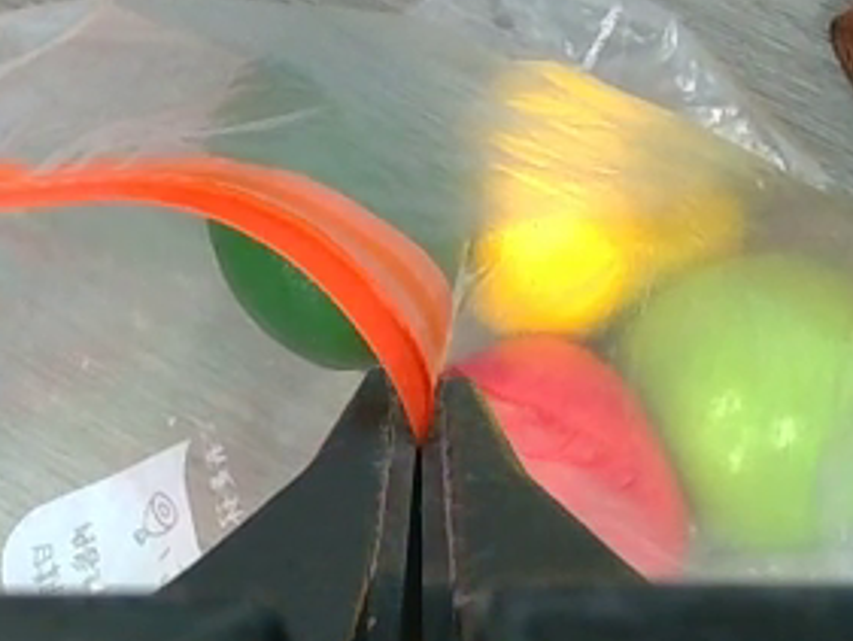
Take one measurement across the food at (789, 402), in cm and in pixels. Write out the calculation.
True span ≈ 7.5 cm
Edge pixels: (719, 262), (852, 529)
Apparent span = sqrt((852 - 719)^2 + (529 - 262)^2) = 298 px
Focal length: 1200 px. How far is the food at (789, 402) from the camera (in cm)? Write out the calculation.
Distance from the camera = focal length * true span / apparent span = 1200 * 7.5 / 298 = 30.2 cm
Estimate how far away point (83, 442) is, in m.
0.383
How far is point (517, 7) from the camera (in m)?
0.378
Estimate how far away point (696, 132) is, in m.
0.358
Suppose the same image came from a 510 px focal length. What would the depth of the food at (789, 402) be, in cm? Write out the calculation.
Distance from the camera = focal length * true span / apparent span = 510 * 7.5 / 298 = 12.8 cm
